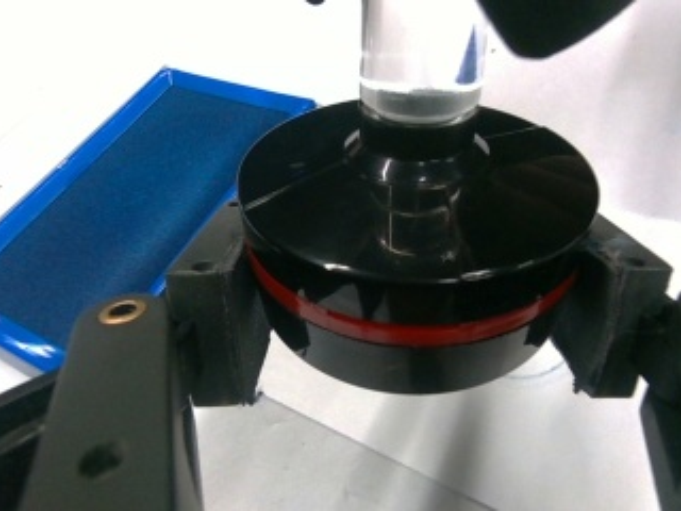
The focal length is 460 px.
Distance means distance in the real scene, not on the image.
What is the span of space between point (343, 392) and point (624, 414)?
0.079 meters

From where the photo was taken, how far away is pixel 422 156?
69 mm

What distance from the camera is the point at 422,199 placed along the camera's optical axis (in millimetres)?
67

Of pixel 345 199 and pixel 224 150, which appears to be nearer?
pixel 345 199

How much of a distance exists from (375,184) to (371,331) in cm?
2.3

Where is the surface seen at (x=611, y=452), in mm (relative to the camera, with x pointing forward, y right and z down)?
(115, 71, 52)

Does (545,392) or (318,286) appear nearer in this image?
(318,286)

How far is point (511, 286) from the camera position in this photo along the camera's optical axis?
5.9 centimetres

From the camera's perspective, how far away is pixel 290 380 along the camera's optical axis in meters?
0.144

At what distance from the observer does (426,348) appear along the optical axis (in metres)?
0.061

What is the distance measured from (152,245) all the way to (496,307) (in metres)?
0.138

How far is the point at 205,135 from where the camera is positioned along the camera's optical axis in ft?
0.639

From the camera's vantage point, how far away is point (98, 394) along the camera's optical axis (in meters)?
0.054

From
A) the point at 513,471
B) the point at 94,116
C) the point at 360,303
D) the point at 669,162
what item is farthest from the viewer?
the point at 94,116

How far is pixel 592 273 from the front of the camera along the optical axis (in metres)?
0.072

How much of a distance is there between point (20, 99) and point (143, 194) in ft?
0.459

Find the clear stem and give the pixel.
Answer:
(420, 54)

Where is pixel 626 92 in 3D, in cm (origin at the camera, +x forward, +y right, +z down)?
(18.4, 12.0, -6.8)
